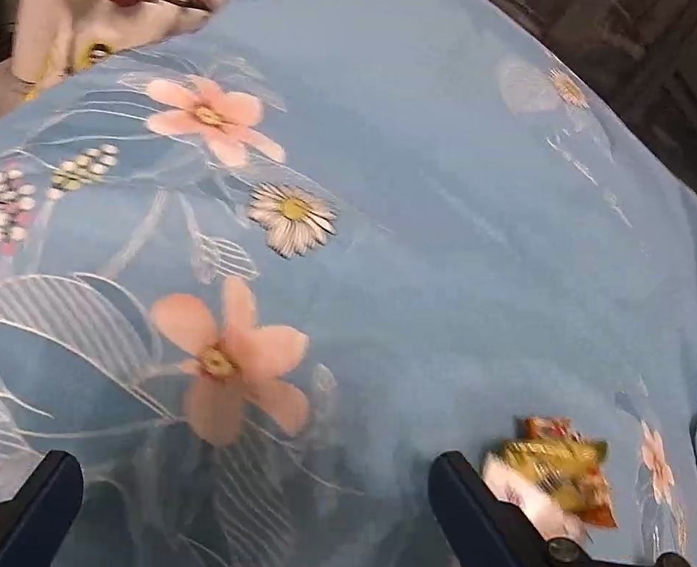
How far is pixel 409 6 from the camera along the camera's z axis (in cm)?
44.2

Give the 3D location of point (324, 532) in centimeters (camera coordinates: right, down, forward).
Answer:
(-0.7, 10.9, 17.6)

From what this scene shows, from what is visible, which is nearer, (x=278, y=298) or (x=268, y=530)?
(x=268, y=530)

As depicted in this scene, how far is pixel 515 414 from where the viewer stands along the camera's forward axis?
1.004ft

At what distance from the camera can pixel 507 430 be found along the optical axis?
29.1 cm

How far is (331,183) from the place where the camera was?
0.33 m

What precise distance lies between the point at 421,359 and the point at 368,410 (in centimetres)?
6.1

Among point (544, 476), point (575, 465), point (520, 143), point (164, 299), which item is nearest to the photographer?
point (164, 299)

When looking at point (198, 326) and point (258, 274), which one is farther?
point (258, 274)

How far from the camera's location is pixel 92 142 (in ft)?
0.75

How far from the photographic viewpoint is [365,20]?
43.7 cm

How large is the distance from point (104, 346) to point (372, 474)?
0.14m

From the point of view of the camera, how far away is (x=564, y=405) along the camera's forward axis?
355mm

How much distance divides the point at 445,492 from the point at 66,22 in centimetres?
54.2

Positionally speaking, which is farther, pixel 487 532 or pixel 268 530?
pixel 268 530

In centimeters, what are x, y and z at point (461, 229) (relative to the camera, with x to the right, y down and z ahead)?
(10.6, -5.1, 41.0)

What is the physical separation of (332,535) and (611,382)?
0.41m

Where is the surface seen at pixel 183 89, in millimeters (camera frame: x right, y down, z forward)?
(-120, -154, 307)

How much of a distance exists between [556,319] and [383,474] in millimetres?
301

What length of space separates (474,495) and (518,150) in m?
0.48

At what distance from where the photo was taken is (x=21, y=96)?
74.5cm

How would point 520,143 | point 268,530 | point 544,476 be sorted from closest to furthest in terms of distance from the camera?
1. point 268,530
2. point 544,476
3. point 520,143

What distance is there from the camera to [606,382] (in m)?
0.44
